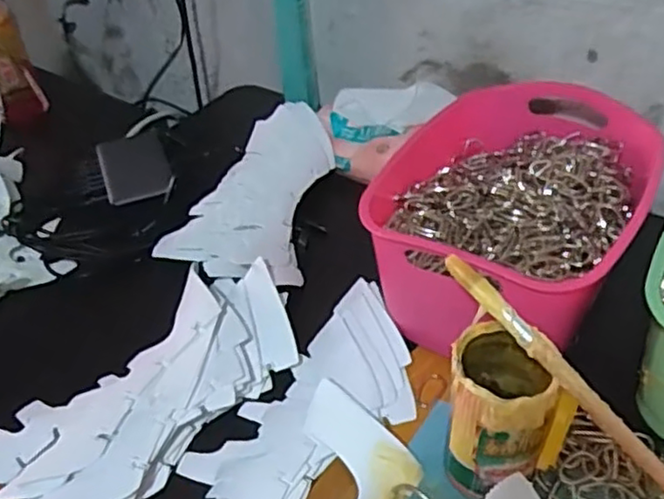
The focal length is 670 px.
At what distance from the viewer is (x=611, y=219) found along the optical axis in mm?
555

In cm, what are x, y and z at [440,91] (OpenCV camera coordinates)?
(12.2, -17.7, 75.7)

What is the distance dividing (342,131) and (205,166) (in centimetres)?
15.8

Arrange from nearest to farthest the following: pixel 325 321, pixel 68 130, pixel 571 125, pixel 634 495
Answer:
pixel 634 495 < pixel 325 321 < pixel 571 125 < pixel 68 130

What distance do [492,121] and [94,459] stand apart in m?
0.450

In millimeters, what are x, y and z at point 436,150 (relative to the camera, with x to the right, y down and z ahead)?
(96, -89, 613)

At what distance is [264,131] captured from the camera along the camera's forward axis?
2.480 feet

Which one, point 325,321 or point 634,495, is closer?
point 634,495

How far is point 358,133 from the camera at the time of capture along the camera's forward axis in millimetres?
754

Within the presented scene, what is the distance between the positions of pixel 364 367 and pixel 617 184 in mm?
270

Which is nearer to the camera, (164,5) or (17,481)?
(17,481)

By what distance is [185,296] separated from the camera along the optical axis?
0.591m

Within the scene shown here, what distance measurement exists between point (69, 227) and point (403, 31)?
16.26 inches

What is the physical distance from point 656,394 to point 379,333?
21.7 cm

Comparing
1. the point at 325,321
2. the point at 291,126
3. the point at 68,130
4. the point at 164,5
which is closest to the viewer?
the point at 325,321

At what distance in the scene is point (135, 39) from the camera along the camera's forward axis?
3.404 feet

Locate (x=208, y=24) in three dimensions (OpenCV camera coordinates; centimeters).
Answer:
(-16.6, -30.3, 91.5)

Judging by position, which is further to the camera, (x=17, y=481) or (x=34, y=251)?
(x=34, y=251)

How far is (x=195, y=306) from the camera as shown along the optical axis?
1.868 ft

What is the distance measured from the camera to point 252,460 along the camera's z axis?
19.28 inches

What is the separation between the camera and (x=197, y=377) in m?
0.517

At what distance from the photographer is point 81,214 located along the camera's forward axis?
704mm

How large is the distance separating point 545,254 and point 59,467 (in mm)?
396
